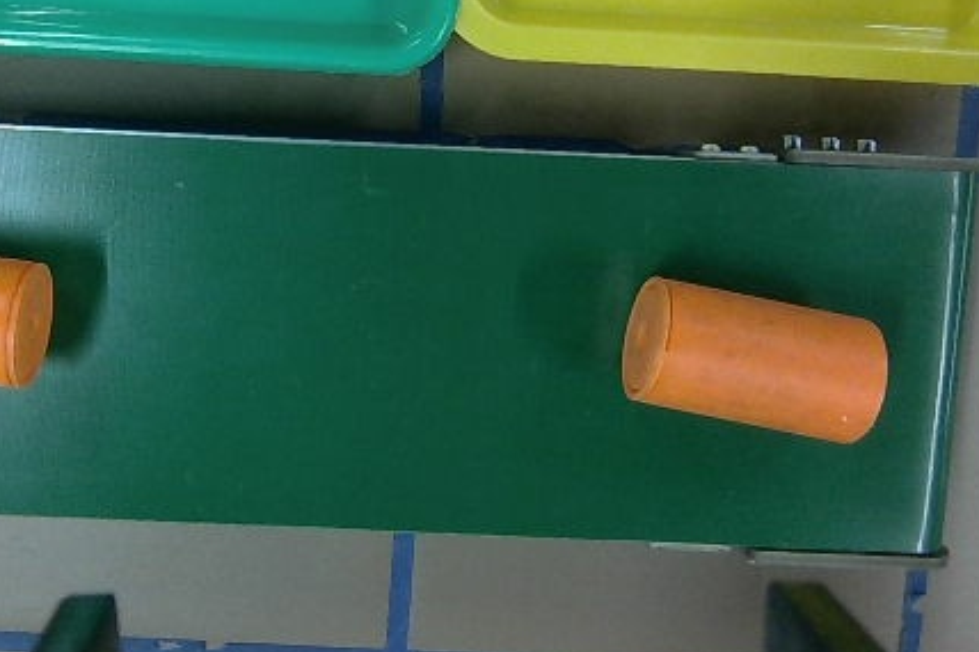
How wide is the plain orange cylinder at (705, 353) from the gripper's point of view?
1.8 inches.
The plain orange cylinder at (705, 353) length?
3.6 inches.
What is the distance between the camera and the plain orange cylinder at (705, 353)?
15.0 inches.
